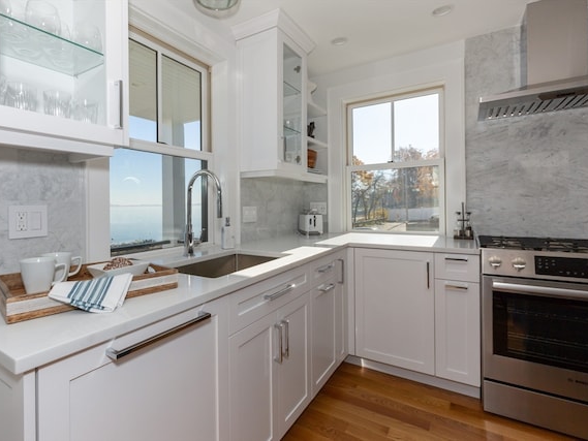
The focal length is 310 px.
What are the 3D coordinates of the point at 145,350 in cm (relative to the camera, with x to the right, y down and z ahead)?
(-41, 36, 85)

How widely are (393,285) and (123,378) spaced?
1.62 m

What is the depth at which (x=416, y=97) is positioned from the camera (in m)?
2.57

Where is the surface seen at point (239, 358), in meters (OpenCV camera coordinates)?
(-0.21, 0.53, 1.17)

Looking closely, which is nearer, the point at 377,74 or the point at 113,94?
the point at 113,94

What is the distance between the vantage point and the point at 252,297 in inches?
48.8

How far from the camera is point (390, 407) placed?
1.76m

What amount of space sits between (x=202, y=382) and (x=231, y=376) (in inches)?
5.7

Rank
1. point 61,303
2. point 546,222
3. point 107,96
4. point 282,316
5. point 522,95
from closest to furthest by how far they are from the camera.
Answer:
point 61,303
point 107,96
point 282,316
point 522,95
point 546,222

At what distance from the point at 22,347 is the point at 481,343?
2028 millimetres

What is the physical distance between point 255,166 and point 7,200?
1.26 metres

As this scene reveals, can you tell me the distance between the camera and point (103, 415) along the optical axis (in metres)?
0.75

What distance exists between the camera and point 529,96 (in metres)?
1.69

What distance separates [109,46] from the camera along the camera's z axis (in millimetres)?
1094

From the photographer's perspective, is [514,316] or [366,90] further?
[366,90]

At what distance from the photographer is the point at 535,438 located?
1.51 meters

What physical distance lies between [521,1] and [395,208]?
157 cm

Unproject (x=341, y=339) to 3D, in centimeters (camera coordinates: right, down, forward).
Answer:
(33, 81, 207)

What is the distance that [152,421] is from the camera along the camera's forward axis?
0.86 m

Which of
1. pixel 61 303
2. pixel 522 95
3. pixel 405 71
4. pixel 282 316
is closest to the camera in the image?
pixel 61 303

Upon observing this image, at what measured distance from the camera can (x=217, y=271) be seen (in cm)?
182

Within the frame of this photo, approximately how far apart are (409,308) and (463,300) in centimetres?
32

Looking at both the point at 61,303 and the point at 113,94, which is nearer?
the point at 61,303
